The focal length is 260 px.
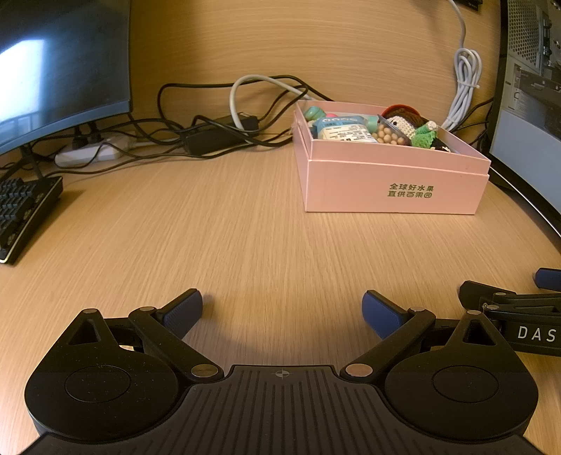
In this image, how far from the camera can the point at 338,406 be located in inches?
1.91

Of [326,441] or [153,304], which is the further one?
[153,304]

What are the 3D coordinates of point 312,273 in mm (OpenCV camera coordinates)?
(22, 29, 187)

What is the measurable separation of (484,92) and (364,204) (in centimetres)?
37.8

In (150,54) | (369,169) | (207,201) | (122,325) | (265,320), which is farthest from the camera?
(150,54)

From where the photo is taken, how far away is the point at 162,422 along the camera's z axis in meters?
0.040

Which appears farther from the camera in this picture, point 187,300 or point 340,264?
point 340,264

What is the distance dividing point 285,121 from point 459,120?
12.16 inches

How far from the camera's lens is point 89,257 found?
19.2cm

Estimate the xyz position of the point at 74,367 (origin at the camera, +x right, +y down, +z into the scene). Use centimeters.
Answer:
(-5.7, 3.7, 4.8)

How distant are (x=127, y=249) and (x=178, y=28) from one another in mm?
344

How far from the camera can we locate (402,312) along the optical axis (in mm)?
101

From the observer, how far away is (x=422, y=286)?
174mm

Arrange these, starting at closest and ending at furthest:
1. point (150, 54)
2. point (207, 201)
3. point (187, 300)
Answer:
point (187, 300) → point (207, 201) → point (150, 54)

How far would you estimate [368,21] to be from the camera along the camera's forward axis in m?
0.290

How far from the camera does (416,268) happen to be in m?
0.189

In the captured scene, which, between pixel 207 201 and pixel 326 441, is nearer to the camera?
pixel 326 441

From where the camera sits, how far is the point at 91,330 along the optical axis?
0.244 feet

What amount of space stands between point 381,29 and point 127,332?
468 mm

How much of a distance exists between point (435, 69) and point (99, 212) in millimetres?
544

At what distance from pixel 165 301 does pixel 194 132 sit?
0.836 ft

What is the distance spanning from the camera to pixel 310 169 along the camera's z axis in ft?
0.726

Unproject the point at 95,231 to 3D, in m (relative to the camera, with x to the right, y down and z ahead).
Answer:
(-0.190, -0.002, 0.220)
